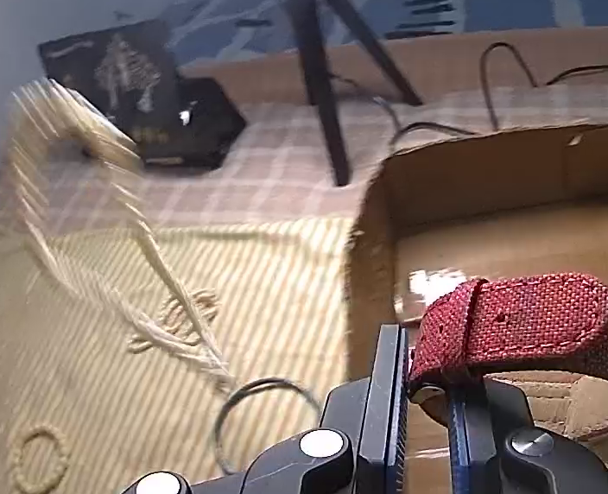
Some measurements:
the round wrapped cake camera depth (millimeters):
can't see any round wrapped cake
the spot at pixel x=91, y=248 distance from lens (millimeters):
474
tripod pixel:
x=316, y=79
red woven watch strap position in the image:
x=523, y=329
